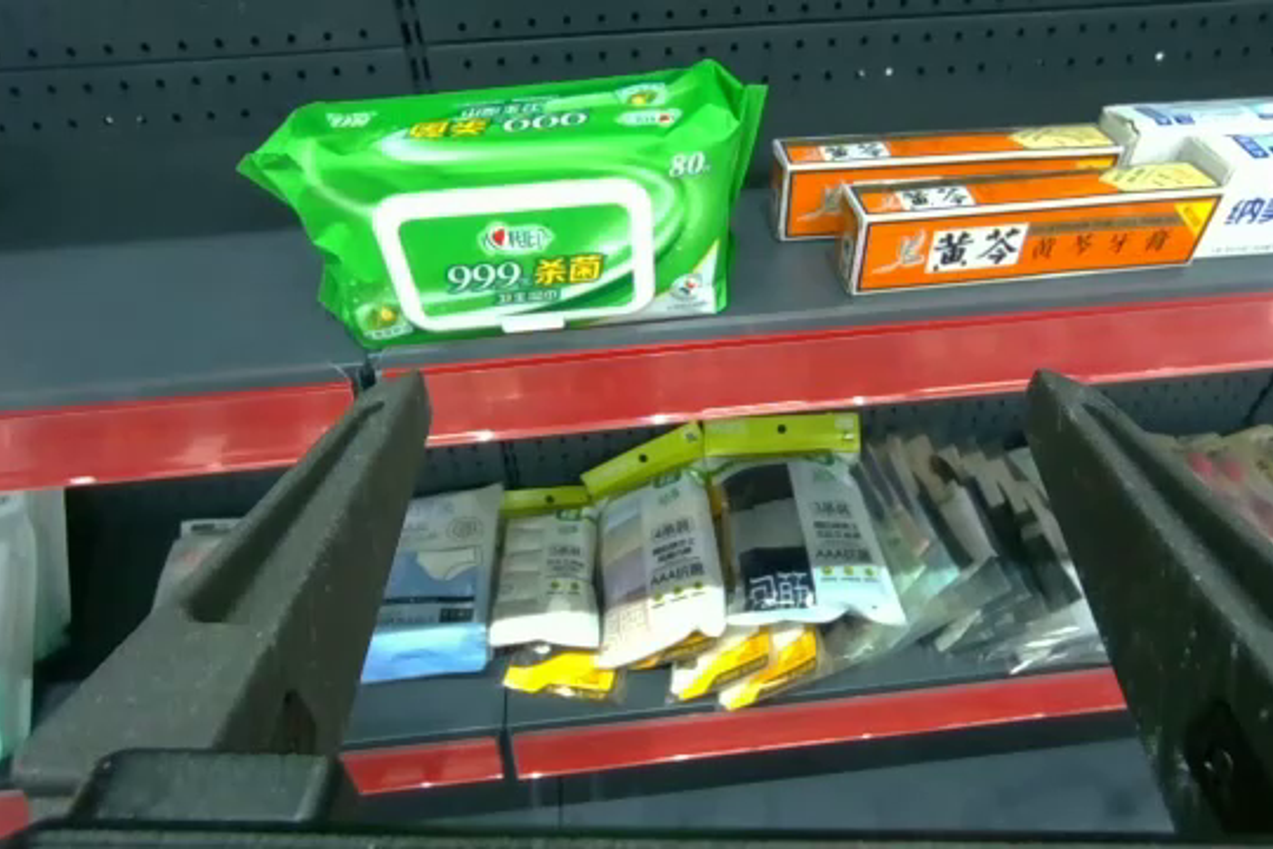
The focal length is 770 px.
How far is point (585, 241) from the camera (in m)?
0.333
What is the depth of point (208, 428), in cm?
37.1
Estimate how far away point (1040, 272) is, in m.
0.414
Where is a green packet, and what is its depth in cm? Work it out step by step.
Position in the image: (515, 208)
Edges: (307, 231), (741, 184)
Span in pixels = sqrt((741 - 307)^2 + (231 - 184)^2) = 437 px
Real span ≈ 18.8 cm
Depth = focal length * real span / span in pixels = 770 * 18.8 / 437 = 33.1 cm
